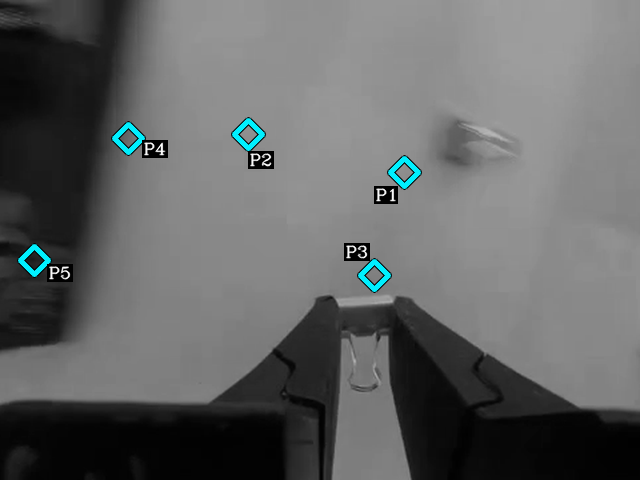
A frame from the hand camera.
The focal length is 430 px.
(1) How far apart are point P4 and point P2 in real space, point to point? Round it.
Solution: 0.05 m
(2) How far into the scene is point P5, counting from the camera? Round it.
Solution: 0.16 m
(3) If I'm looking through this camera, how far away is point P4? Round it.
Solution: 0.17 m
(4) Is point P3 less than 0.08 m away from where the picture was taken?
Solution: No
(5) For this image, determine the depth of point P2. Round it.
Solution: 0.17 m
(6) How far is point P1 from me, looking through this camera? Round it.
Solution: 0.16 m
